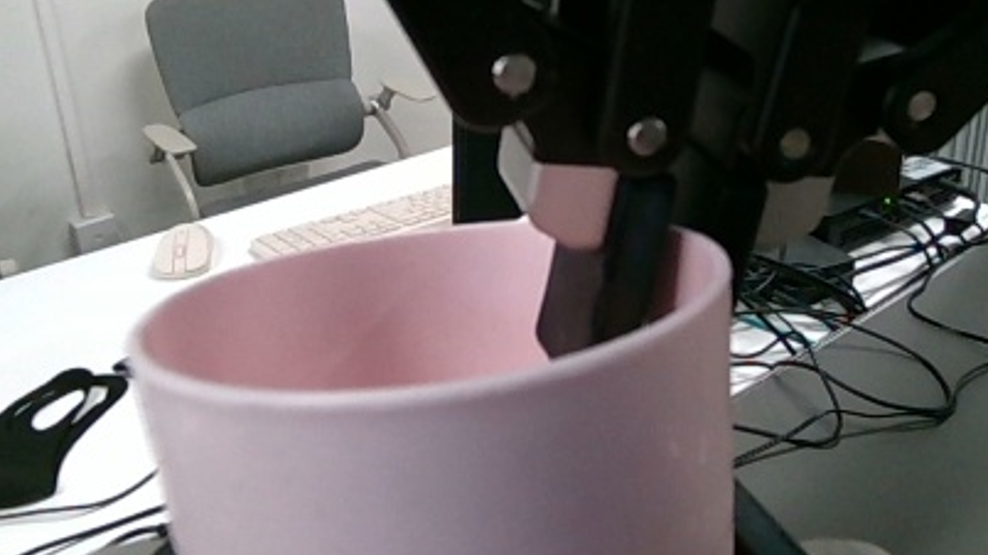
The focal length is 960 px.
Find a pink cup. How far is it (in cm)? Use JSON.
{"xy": [446, 531], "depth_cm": 8.5}
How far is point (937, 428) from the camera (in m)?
0.770
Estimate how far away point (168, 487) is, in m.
0.097
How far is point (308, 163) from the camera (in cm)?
228.7
